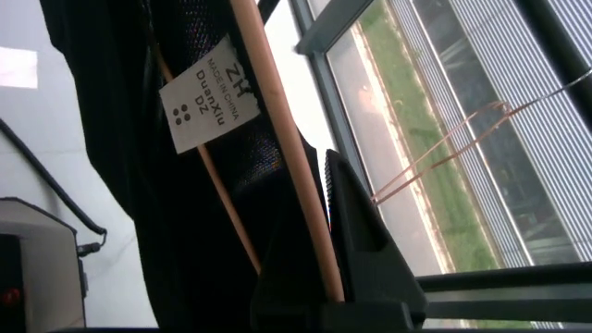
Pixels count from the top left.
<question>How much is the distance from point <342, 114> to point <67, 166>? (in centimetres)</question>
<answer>Roughly 118.8 centimetres.</answer>
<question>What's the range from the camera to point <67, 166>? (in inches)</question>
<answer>Roughly 37.6 inches.</answer>
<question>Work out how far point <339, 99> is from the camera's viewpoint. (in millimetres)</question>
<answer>Roughly 1590 millimetres.</answer>
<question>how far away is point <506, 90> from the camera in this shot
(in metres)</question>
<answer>Roughly 1.008 metres.</answer>
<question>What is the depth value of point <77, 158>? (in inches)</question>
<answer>Roughly 38.5 inches.</answer>
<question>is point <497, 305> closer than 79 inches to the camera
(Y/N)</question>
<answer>Y.</answer>
